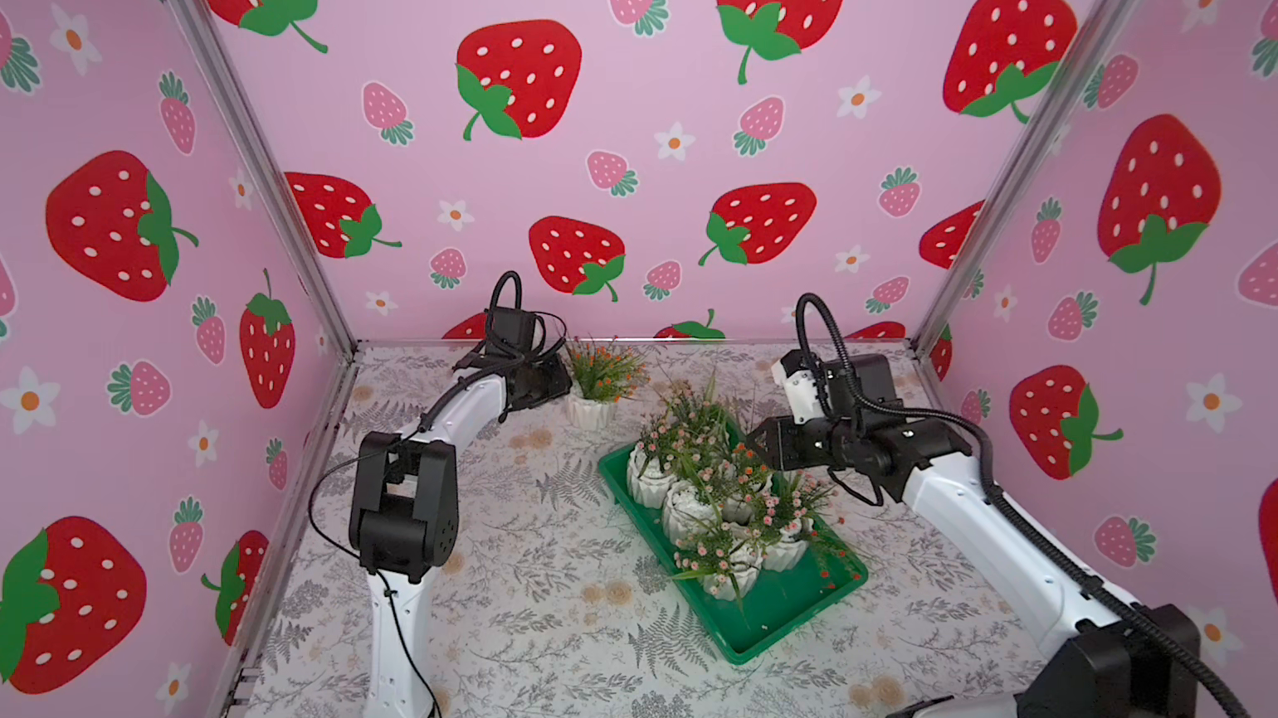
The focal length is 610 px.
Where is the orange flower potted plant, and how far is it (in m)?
(753, 471), 0.864 m
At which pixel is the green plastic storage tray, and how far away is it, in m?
(783, 603), 0.894 m
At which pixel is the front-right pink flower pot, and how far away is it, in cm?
(787, 552), 88.1 cm
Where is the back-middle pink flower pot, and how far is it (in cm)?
(691, 427), 92.9 cm
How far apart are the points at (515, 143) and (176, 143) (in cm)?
45.2
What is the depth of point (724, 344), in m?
1.246
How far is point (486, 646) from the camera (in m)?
0.861
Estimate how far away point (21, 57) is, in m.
0.576
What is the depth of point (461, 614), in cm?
88.8
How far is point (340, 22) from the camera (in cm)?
82.4
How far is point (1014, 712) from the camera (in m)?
0.504
